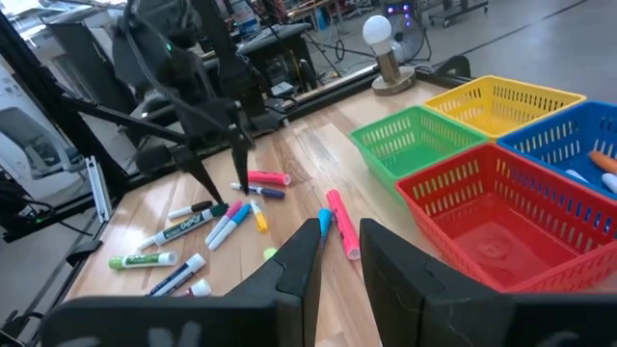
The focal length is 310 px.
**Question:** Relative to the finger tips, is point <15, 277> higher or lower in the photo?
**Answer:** lower

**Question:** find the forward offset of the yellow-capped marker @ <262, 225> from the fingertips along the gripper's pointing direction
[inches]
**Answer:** 10.9 in

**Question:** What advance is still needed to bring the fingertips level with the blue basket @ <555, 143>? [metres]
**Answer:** 0.225 m

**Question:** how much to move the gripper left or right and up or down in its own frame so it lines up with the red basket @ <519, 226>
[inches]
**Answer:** right 7.3 in, down 3.6 in

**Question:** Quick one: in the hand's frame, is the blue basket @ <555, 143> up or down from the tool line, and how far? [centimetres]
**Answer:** down 2.8 cm

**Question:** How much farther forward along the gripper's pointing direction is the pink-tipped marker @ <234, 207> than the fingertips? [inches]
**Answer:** 13.4 in

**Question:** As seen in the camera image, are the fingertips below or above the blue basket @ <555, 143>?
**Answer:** below

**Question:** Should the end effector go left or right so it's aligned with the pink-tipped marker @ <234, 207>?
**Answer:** left

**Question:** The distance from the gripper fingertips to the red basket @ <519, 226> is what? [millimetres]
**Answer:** 263 mm

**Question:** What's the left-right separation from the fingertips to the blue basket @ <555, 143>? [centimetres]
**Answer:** right 25.1 cm

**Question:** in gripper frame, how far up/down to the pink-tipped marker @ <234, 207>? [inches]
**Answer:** down 6.3 in

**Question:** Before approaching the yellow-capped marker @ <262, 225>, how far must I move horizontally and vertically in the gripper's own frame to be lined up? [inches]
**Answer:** left 2.9 in, down 6.1 in

